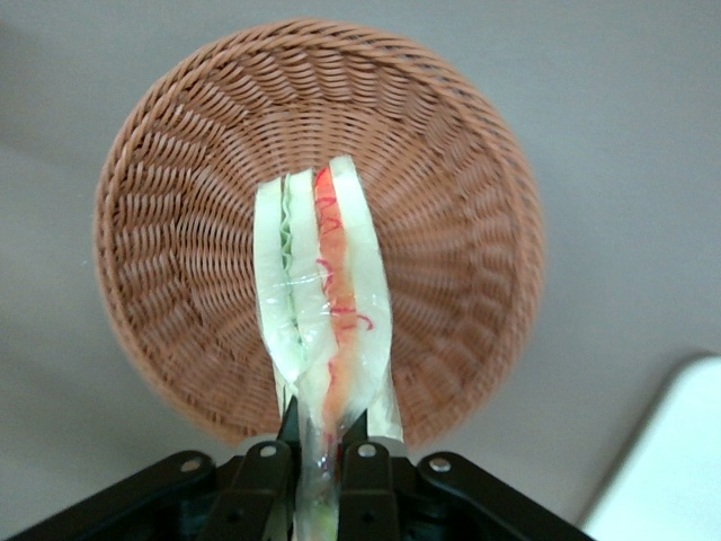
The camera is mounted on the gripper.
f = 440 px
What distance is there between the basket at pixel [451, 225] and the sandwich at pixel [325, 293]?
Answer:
17.5 centimeters.
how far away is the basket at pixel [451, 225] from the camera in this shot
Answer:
31.1 centimeters.
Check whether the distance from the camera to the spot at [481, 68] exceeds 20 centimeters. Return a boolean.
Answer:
True
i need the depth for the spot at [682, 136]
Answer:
30.4 centimeters.
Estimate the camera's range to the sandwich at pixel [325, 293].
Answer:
16.0 centimeters.
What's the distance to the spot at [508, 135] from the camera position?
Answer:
25.3 centimeters.
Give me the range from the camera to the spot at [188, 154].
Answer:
30.2 centimeters.
